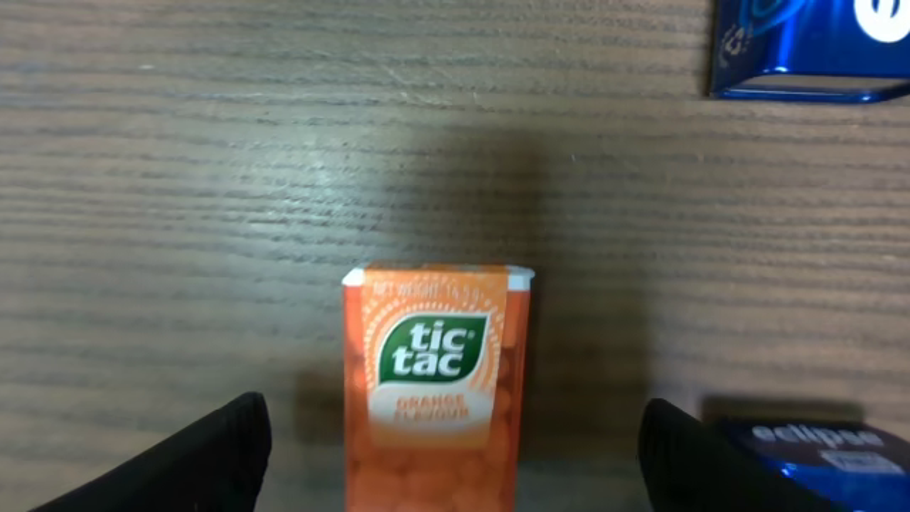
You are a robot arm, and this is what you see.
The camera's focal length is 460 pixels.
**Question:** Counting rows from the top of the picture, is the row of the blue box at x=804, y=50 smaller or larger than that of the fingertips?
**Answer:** The row number is smaller for the blue box at x=804, y=50.

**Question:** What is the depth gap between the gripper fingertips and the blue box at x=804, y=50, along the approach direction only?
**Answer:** Roughly 28 mm ahead of the tips.

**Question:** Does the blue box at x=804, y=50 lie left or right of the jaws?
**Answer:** Right, as far as I can tell.

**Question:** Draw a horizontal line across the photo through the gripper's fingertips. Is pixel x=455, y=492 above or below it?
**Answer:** Pixel x=455, y=492 appears below the gripper's fingertips in the photo.

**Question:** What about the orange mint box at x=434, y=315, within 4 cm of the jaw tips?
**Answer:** yes

